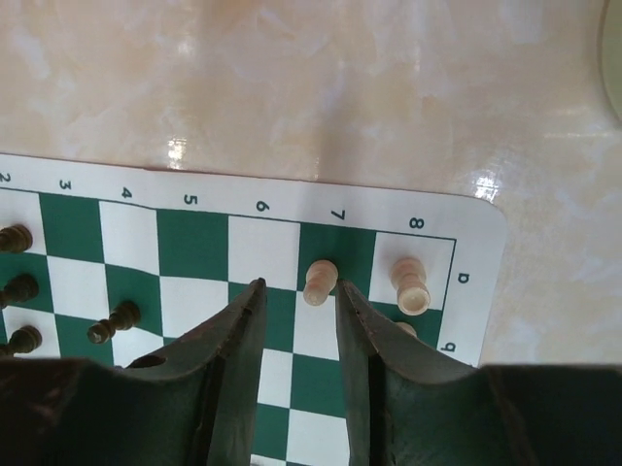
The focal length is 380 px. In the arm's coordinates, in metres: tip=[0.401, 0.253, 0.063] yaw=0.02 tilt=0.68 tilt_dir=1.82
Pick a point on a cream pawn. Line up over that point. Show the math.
Cream pawn: pixel (320, 282)
Where the gripper would land: (315, 262)
Offset right in the picture ~ 0.004 m
Offset up in the picture ~ -0.006 m
Picture right, in the arm's axes = (cos(yaw), sin(yaw)) = (cos(0.02), sin(0.02)) = (1.000, 0.020)
Picture up, in the arm's axes = (-sin(yaw), cos(yaw)) = (-0.020, 1.000)
Move = offset right * picture right + offset up * picture up = 0.004 * (1.000, 0.020) + (-0.006) * (-0.020, 1.000) = (0.004, -0.006) m
Goal = tip + move = (0.401, 0.253) + (0.004, -0.006) = (0.405, 0.247) m
Length of the move = sqrt(0.004**2 + (-0.006)**2) = 0.007 m
Lined up before the move (within 0.02 m)? 0.007 < 0.02, so yes
